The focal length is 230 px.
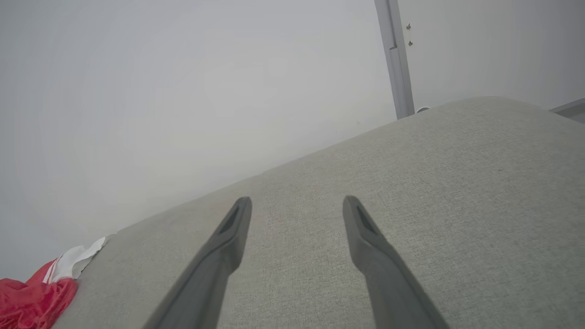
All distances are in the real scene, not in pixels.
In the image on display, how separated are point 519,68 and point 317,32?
0.58 m

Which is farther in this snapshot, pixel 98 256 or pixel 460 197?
pixel 98 256

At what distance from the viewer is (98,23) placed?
478 mm

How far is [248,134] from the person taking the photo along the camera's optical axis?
635mm

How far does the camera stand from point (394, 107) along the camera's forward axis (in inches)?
23.44

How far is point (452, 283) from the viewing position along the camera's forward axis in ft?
0.60

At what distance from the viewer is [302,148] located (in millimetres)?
658

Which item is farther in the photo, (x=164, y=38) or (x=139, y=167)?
(x=139, y=167)

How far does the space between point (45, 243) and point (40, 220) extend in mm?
131

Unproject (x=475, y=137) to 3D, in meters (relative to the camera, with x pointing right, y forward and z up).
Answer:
(0.255, 0.311, 0.039)

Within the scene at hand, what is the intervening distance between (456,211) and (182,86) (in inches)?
23.74

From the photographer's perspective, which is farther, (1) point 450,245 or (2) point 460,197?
(2) point 460,197

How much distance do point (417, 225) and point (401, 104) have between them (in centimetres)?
48.1

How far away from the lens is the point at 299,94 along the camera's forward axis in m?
0.58

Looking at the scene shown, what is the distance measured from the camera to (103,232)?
834 millimetres

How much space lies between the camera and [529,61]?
0.59 m

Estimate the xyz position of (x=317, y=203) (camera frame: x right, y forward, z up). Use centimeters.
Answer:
(3.7, 32.6, -5.5)

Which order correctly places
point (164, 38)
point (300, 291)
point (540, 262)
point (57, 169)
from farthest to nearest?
point (57, 169) > point (164, 38) > point (300, 291) > point (540, 262)

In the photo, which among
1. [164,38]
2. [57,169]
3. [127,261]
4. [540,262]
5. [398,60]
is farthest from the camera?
[57,169]

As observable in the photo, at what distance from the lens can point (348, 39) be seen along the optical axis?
0.51 metres

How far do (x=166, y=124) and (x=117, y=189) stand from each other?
1.049 ft

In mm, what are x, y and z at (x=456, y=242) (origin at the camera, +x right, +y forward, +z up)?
(152, 207, -72)

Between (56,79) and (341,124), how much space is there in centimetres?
73.6
